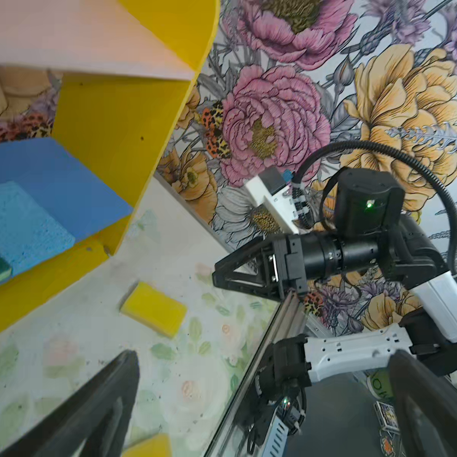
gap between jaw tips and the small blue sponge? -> Roughly 39.1 centimeters.
